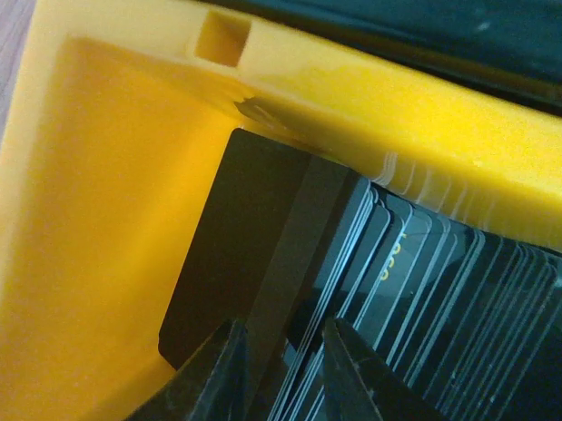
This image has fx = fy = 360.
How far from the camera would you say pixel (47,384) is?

9.2 cm.

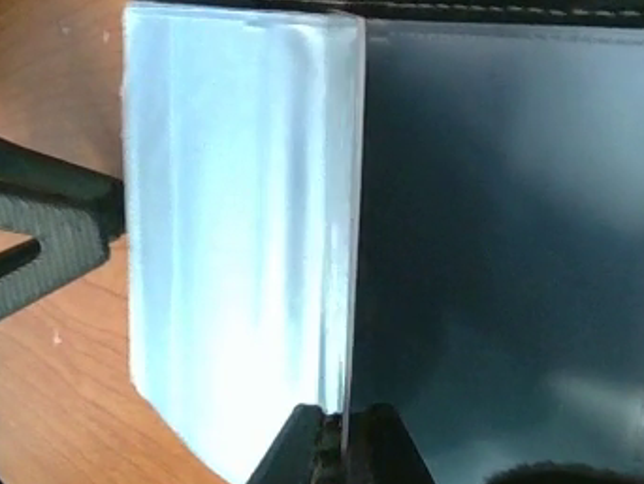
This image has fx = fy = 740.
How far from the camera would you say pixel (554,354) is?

9.1 cm.

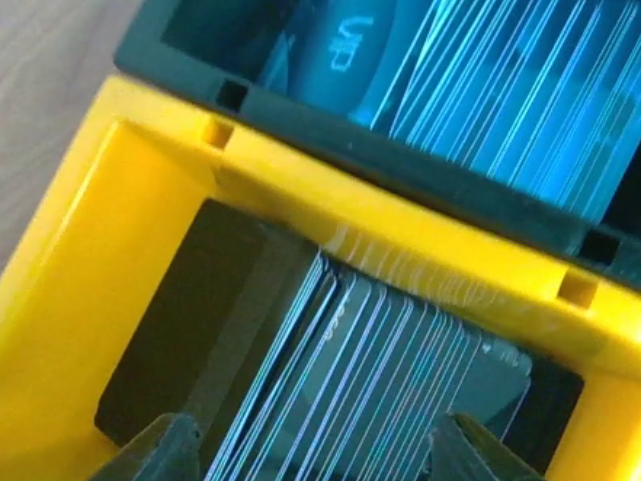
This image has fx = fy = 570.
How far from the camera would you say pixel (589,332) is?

12.6 cm.

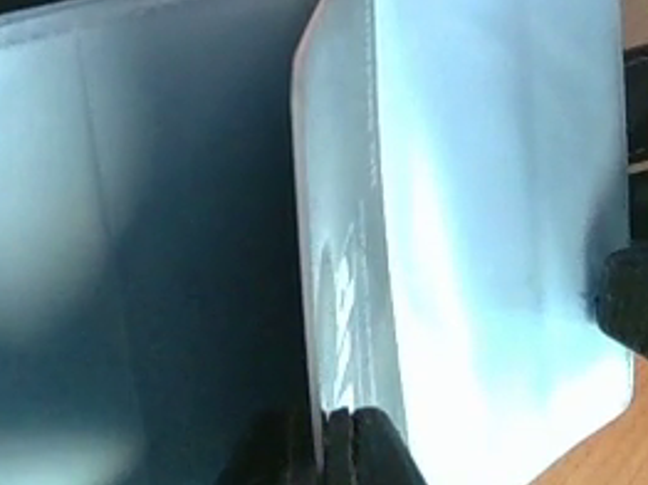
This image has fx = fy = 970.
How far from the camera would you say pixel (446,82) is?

12.5 cm.

